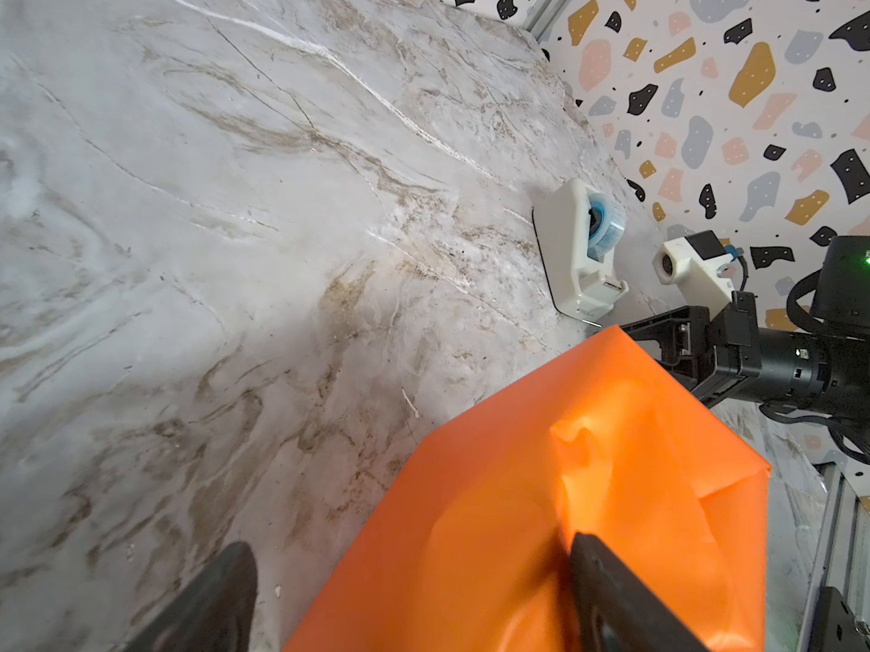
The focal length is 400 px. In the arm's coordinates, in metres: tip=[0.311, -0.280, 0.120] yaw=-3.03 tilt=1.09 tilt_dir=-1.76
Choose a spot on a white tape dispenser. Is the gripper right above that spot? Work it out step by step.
White tape dispenser: pixel (579, 253)
Spot straight below the gripper: (407, 560)
Error right in the picture ≈ 0.202 m
Error up in the picture ≈ 0.226 m
Picture right, in the arm's axes = (cos(yaw), sin(yaw)) = (cos(-3.03), sin(-3.03)) = (-0.994, -0.111)
Picture up, in the arm's axes = (-sin(yaw), cos(yaw)) = (0.111, -0.994)
Move = error right × picture right + error up × picture up = 0.202 × (-0.994, -0.111) + 0.226 × (0.111, -0.994) = (-0.176, -0.247) m
New position = tip + move = (0.311, -0.280) + (-0.176, -0.247) = (0.135, -0.527) m
Length of the move = √((-0.176)² + (-0.247)²) = 0.303 m
Lined up (within 0.02 m)? 0.303 ≥ 0.02, so no
